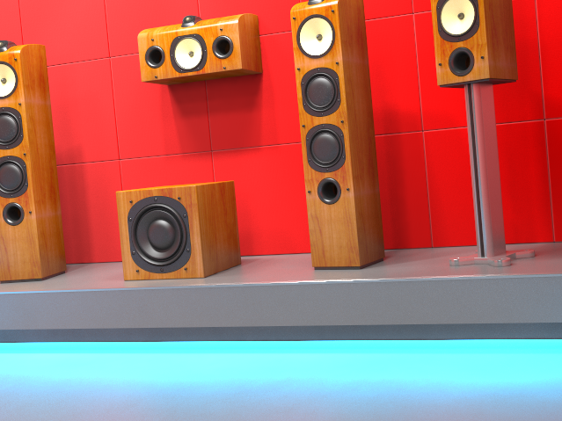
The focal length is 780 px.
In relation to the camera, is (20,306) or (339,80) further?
(20,306)

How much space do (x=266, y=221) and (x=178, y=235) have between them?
62 centimetres

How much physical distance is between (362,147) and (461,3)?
25.2 inches

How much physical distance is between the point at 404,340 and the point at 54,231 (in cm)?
168

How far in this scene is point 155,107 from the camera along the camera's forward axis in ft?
12.3

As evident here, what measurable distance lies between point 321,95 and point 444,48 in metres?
0.48

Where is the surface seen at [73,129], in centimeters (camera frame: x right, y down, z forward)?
(-103, -40, 392)

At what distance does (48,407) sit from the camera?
238 cm

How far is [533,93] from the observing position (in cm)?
310

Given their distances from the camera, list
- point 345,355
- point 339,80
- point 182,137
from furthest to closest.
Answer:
1. point 182,137
2. point 339,80
3. point 345,355

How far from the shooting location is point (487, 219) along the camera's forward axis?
107 inches

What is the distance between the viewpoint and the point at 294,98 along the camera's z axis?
11.4 ft

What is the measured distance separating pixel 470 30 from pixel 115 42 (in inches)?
73.7

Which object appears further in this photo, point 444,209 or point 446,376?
point 444,209

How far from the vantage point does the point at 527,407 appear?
1954mm

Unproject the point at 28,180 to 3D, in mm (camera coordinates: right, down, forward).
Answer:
(-1079, -129, 3391)

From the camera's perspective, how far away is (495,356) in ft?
8.04

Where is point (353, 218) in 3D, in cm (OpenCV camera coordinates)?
(27, 3, 286)

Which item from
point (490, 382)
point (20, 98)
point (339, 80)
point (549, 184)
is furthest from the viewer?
point (20, 98)

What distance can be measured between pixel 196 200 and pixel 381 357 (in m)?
0.94

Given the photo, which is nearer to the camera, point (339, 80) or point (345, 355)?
point (345, 355)

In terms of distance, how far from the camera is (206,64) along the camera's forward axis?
11.1 feet

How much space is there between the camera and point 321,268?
2.96 m
